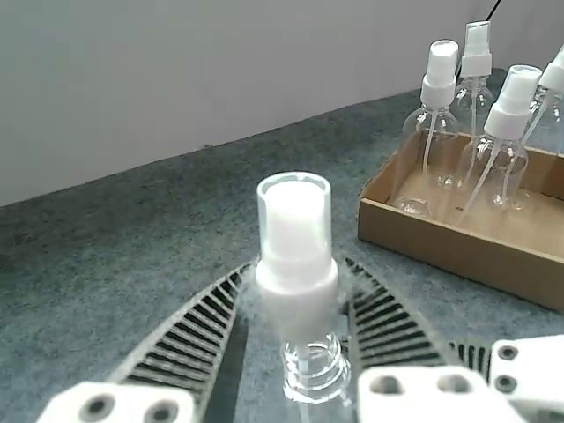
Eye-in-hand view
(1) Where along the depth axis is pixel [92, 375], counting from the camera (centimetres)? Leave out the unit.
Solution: 22.9
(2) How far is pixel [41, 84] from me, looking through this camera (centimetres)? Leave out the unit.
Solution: 36.2
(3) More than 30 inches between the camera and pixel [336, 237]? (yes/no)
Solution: No.
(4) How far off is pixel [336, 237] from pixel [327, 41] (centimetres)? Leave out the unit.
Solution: 28.9
